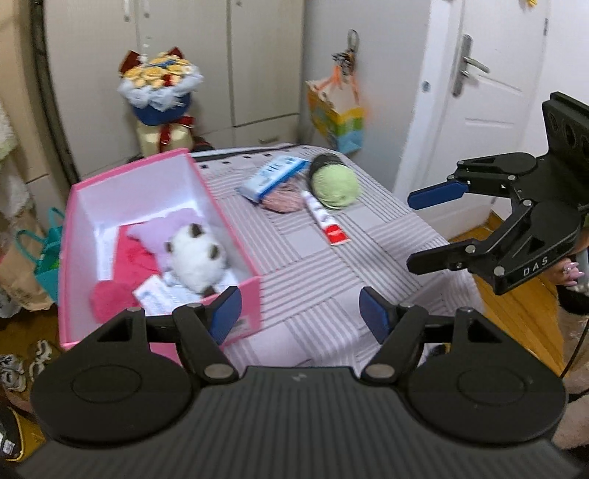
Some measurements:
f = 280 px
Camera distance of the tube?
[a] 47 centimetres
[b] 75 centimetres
[a]
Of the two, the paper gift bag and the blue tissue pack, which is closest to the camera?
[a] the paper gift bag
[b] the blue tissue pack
[b]
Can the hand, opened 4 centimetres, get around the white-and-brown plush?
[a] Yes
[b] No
[b]
